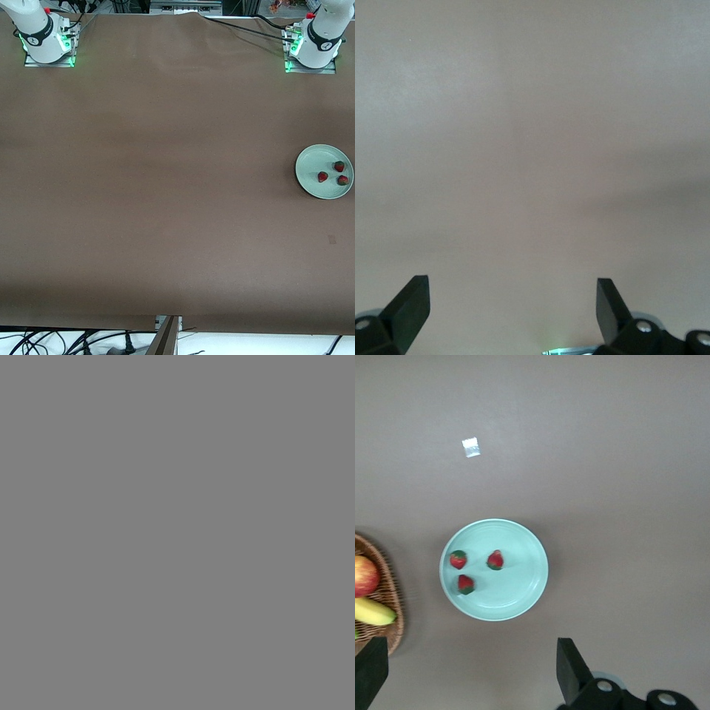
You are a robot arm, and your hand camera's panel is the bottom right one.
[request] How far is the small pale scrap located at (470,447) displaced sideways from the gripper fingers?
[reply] 2.7 cm to the left
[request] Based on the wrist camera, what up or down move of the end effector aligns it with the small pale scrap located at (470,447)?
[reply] 18.8 cm up
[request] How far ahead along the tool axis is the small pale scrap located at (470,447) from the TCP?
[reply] 36.1 cm
